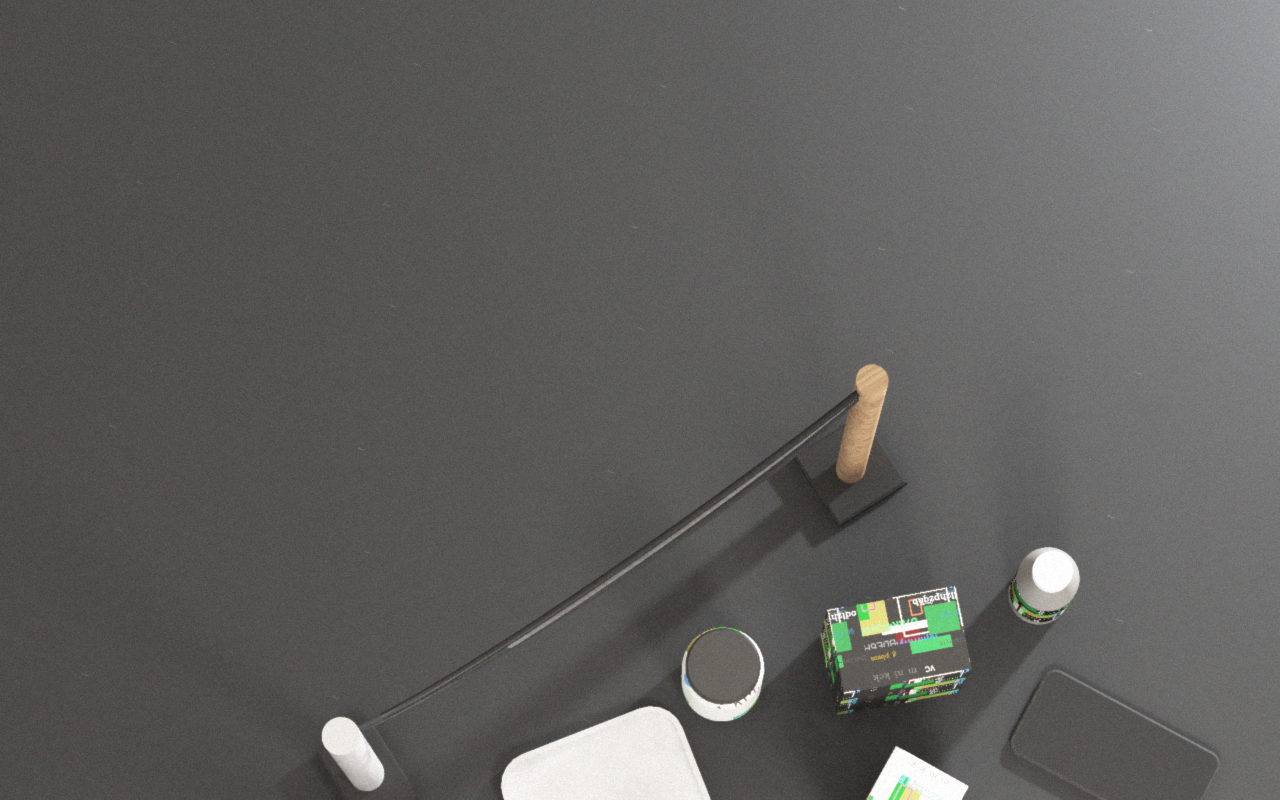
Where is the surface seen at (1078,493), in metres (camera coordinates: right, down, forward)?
(0.348, 0.074, 3.797)

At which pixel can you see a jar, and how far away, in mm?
[722,674], 3654 mm

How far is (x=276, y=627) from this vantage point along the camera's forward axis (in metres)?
3.783

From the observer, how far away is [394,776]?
3.747 metres

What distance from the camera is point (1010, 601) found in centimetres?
377.4

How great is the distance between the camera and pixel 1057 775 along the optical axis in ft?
12.312

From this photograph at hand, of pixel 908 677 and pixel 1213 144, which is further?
pixel 1213 144

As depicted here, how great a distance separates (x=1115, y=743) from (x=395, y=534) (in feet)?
1.941

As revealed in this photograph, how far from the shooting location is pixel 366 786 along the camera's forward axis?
145.92 inches

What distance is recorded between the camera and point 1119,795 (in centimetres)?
374.8

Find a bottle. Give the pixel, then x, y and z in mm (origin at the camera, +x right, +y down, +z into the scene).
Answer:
(1043,585), at (307, 141, 3641)

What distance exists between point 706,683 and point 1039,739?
287 mm

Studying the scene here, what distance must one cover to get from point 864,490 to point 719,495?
335 mm

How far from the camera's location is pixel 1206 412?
149.89 inches

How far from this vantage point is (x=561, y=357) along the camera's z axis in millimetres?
3818

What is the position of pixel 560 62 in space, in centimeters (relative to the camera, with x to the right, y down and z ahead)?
(-6.4, -27.2, 385.8)

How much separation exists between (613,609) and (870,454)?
0.780ft
